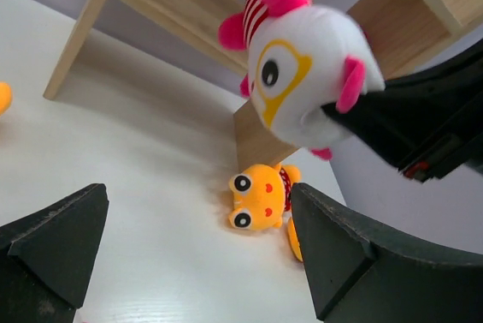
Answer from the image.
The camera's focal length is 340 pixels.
**If the camera image were accidentally flipped horizontally twice, which side of the gripper would the white-headed stuffed toy located at x=310, y=60 be on, right or left?**
Right

**If objects in the photo were listed from top to bottom, which of the yellow toy located at x=262, y=190 or the white-headed stuffed toy located at x=310, y=60 would come earlier?**
The white-headed stuffed toy

